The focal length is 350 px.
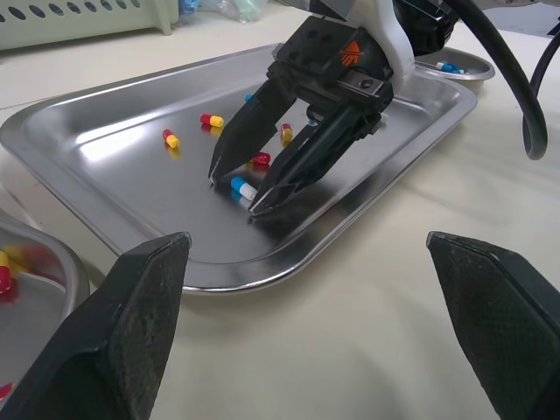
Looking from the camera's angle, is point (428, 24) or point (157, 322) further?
point (428, 24)

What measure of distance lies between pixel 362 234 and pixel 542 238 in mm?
97

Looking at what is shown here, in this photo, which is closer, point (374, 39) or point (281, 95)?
point (374, 39)

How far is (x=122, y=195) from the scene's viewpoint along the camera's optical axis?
7.39 inches

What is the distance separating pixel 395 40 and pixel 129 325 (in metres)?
0.167

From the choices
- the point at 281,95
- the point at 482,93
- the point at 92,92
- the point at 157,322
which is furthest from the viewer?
the point at 482,93

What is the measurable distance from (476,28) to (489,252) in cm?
9.9

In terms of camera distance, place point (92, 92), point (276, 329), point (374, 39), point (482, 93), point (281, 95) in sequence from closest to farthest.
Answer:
point (276, 329), point (374, 39), point (281, 95), point (92, 92), point (482, 93)

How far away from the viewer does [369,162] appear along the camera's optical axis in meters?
0.229

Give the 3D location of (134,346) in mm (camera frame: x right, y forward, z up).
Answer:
(-28, 65, -26)

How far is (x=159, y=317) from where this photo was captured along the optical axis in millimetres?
78

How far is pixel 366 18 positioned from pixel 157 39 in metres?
0.369

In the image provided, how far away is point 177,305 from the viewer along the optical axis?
92mm

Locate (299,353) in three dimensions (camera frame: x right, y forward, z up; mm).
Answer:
(6, 125, -52)

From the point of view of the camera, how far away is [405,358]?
126 millimetres

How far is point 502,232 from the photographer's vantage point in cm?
18.3

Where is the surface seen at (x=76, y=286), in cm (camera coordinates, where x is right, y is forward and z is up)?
(-6.8, 11.4, -2.6)

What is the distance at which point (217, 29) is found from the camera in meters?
0.505

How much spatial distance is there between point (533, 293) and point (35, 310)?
0.153 metres

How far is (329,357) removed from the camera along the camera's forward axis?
4.90 inches

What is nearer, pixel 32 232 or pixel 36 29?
pixel 32 232

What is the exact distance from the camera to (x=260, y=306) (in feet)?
0.455

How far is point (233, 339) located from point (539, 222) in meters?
0.178
